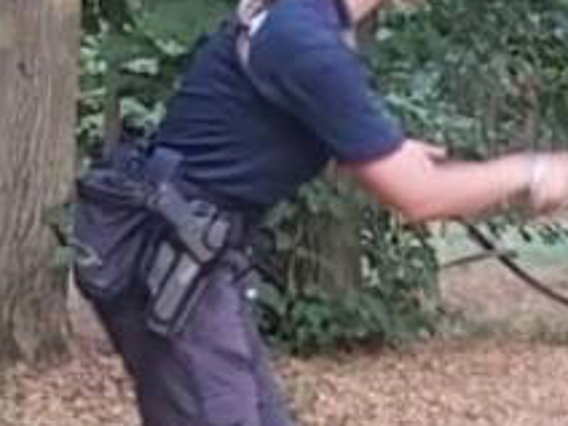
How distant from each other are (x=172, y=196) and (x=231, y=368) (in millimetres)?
385

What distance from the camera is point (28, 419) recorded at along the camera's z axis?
10011mm

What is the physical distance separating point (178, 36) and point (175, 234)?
7.25 meters

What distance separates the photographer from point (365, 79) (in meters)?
4.32

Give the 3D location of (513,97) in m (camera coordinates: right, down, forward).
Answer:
(1.54, -0.78, 13.97)

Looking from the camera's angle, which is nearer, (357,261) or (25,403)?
(25,403)

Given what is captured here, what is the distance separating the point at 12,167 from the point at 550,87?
4858 millimetres

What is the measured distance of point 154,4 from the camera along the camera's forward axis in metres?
11.8

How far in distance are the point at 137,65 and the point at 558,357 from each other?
3068 millimetres

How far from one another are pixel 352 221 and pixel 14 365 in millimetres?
2258

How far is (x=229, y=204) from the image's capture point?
440cm

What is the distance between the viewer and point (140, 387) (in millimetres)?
4423

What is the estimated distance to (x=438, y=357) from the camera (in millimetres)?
12451

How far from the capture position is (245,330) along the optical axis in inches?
177

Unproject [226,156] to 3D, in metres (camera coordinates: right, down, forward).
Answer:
(-0.12, -0.12, 4.40)

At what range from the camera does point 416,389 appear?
36.7 ft

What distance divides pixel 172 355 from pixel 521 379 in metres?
7.47

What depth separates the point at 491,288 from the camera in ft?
60.4

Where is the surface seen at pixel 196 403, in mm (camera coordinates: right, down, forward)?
(-181, 396, 4350)

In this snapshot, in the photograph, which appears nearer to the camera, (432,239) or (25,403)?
(25,403)
